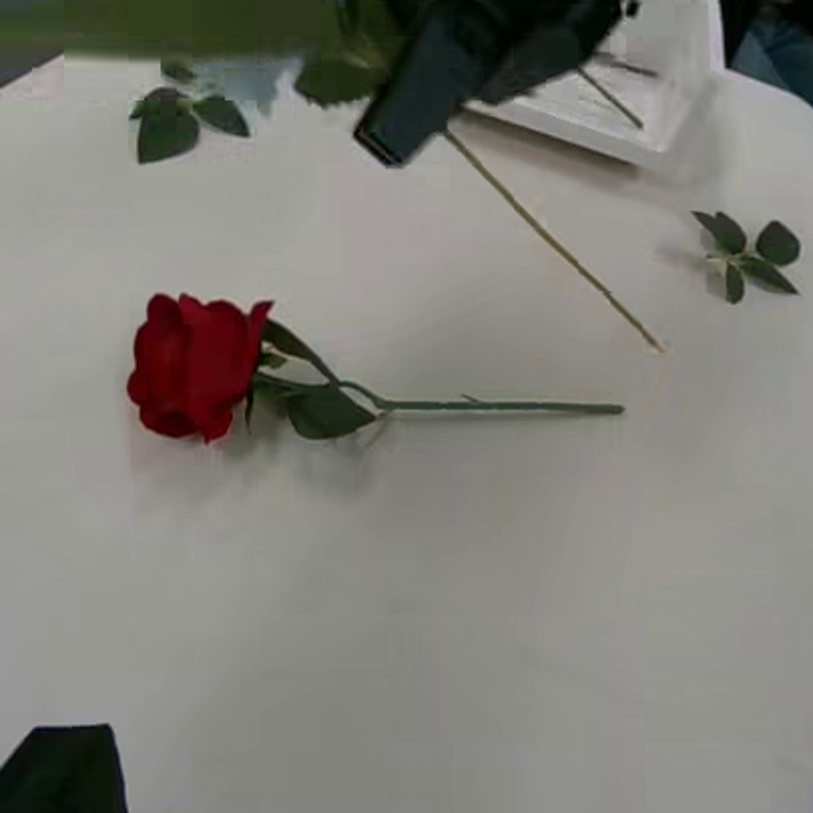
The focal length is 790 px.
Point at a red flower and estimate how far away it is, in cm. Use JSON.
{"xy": [185, 368], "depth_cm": 41.2}
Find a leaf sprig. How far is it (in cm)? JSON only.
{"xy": [773, 247], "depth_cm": 74.1}
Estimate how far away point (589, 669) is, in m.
0.412
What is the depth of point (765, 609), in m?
0.465
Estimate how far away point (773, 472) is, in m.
0.546
